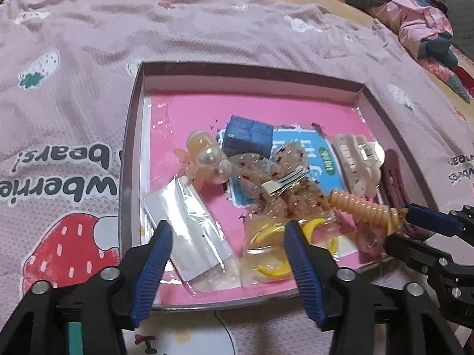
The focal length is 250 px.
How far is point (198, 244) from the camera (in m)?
0.16
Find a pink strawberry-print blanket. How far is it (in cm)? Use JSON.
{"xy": [13, 155], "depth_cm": 17.3}
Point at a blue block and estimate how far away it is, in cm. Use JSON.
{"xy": [246, 135], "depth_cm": 21.2}
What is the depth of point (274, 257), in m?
0.17
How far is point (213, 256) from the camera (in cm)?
15.6
